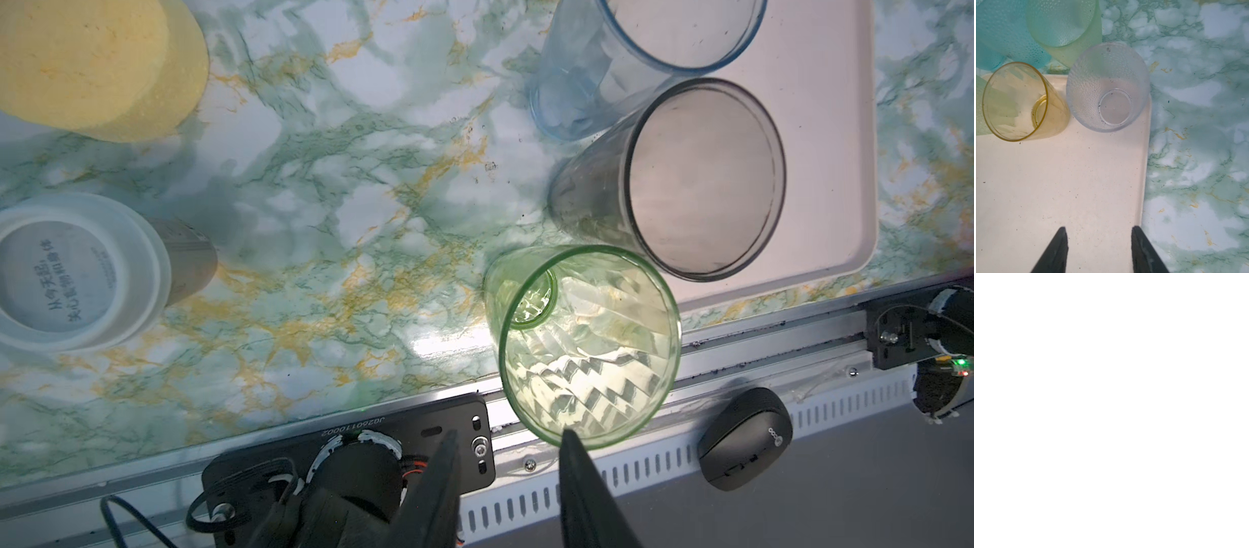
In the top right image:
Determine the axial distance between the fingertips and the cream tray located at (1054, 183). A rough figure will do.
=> 12 cm
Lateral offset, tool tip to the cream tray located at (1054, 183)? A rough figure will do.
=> 6 cm left
